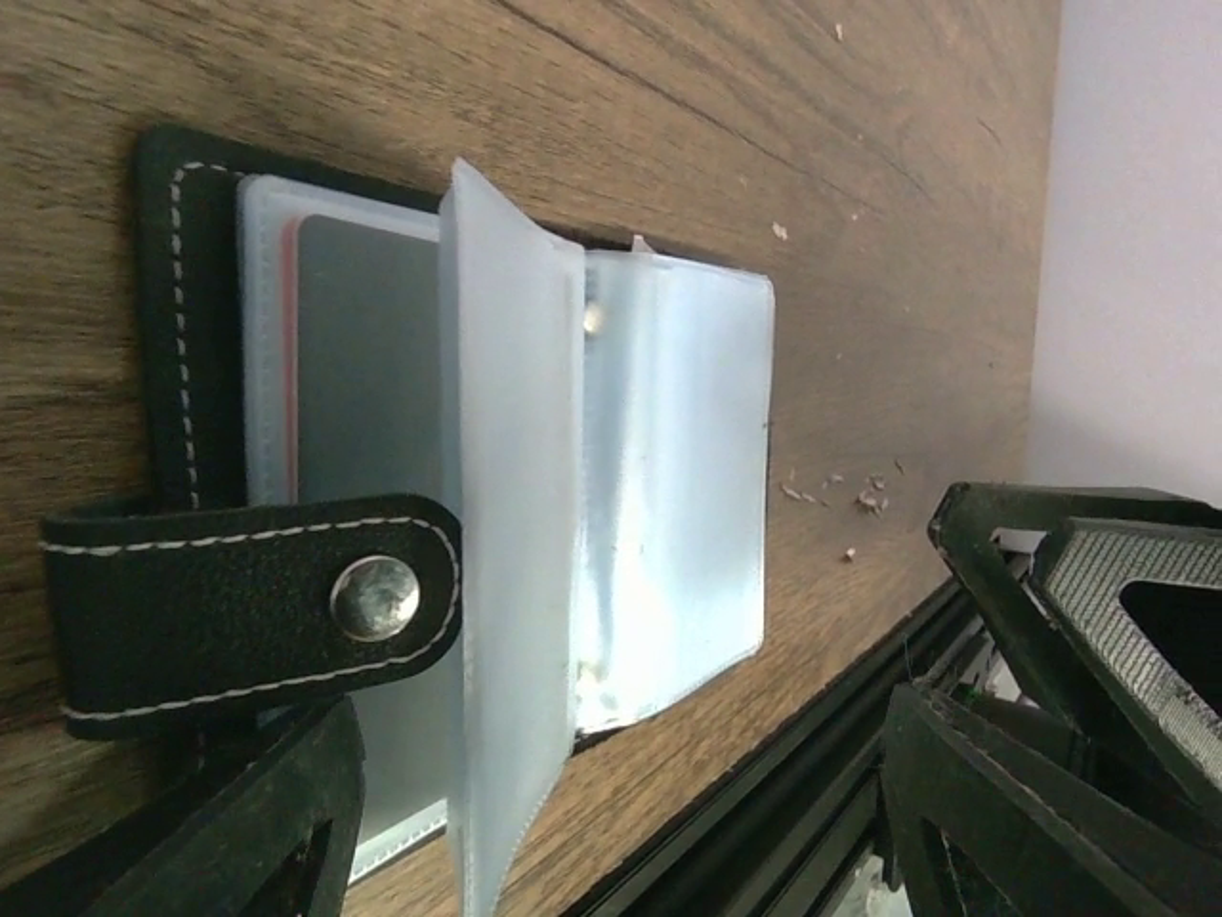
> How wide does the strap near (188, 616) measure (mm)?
Approximately 21 mm.
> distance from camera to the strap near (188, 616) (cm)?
The depth is 7.2 cm.
